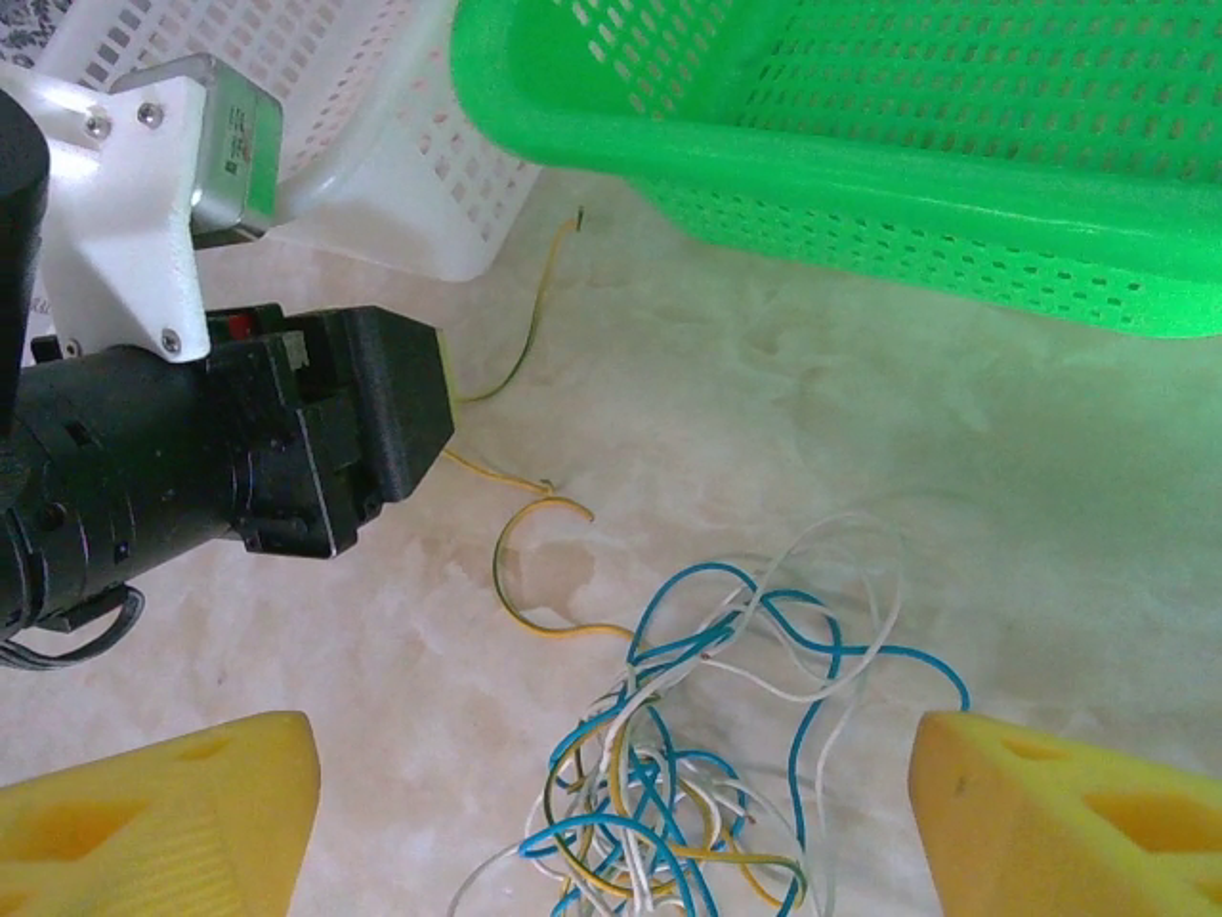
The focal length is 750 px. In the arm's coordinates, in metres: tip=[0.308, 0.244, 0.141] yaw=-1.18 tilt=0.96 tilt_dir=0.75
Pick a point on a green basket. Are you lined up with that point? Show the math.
Green basket: pixel (825, 157)
Going straight down, the gripper lands at: (828, 776)
Offset right in the picture ≈ 0.033 m
Offset up in the picture ≈ 0.112 m
Picture right, in the arm's axes = (cos(yaw), sin(yaw)) = (cos(-1.18), sin(-1.18)) = (0.381, -0.925)
Picture up, in the arm's axes = (-sin(yaw), cos(yaw)) = (0.925, 0.381)
Move = offset right × picture right + offset up × picture up = 0.033 × (0.381, -0.925) + 0.112 × (0.925, 0.381) = (0.116, 0.012) m
Target = tip + move = (0.308, 0.244) + (0.116, 0.012) = (0.424, 0.256) m
Length of the move = √(0.116² + 0.012²) = 0.117 m
Lined up (within 0.02 m)? 0.117 ≥ 0.02, so no
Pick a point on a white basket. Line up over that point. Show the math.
White basket: pixel (392, 182)
Going straight down, the gripper lands at: (828, 776)
Offset right in the picture ≈ -0.105 m
Offset up in the picture ≈ 0.182 m
Picture right, in the arm's axes = (cos(yaw), sin(yaw)) = (cos(-1.18), sin(-1.18)) = (0.381, -0.925)
Picture up, in the arm's axes = (-sin(yaw), cos(yaw)) = (0.925, 0.381)
Move = offset right × picture right + offset up × picture up = -0.105 × (0.381, -0.925) + 0.182 × (0.925, 0.381) = (0.128, 0.166) m
Target = tip + move = (0.308, 0.244) + (0.128, 0.166) = (0.436, 0.410) m
Length of the move = √(0.128² + 0.166²) = 0.210 m
Lined up to begin with (within 0.02 m)? 0.210 ≥ 0.02, so no
